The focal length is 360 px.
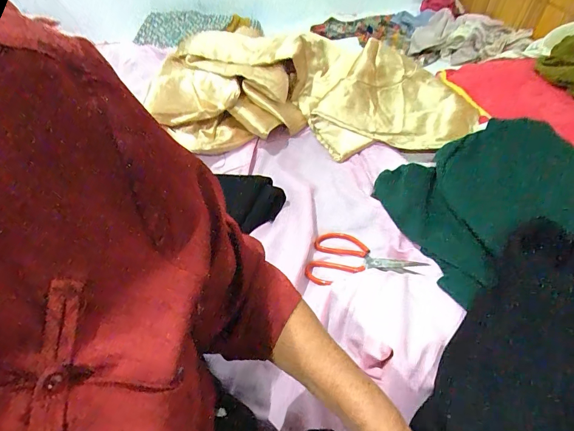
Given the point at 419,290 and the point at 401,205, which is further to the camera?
the point at 401,205

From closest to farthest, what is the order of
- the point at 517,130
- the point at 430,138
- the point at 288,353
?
1. the point at 288,353
2. the point at 517,130
3. the point at 430,138

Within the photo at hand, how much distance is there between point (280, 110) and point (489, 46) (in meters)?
0.676

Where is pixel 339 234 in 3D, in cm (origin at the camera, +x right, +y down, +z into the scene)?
(9.8, 3.5, 67.8)

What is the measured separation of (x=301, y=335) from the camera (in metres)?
0.348

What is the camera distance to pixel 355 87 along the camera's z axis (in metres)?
0.810

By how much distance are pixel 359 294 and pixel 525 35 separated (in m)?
0.901

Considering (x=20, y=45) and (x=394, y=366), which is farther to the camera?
(x=394, y=366)

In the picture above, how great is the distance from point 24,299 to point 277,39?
2.531 ft

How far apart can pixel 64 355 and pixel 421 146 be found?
2.574 ft

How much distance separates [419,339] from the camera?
49.5 cm

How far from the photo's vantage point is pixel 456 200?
64.3cm

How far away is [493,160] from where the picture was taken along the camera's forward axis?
0.619 m

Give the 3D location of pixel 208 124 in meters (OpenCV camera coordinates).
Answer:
(-0.182, -0.210, 0.839)

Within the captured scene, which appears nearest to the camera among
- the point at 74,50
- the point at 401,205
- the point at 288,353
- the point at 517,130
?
the point at 74,50

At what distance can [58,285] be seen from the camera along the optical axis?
17.9 centimetres

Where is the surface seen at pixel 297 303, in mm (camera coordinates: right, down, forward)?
(10, 89, 367)

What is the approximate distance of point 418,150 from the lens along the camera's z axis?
813mm

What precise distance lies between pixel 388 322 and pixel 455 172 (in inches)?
12.76

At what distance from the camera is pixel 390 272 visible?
22.71 inches

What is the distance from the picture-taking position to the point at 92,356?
183mm

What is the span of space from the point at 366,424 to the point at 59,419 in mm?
232

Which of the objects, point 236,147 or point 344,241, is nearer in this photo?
point 344,241
